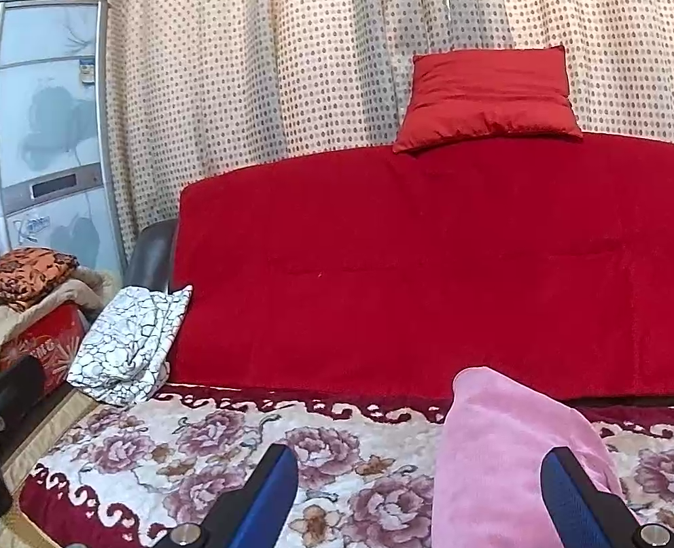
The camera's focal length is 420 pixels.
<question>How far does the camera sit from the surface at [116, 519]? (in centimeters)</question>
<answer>Estimated at 46.7 centimeters.</answer>
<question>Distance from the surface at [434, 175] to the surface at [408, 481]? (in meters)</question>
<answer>approx 0.594 meters</answer>
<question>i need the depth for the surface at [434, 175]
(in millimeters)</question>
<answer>It's roughly 822 millimeters from the lens.</answer>
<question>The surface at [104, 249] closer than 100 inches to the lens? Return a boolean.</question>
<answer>True</answer>
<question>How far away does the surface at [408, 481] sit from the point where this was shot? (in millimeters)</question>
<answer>I'd say 462 millimeters.</answer>
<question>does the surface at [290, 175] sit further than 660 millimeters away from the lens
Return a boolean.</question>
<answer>True</answer>
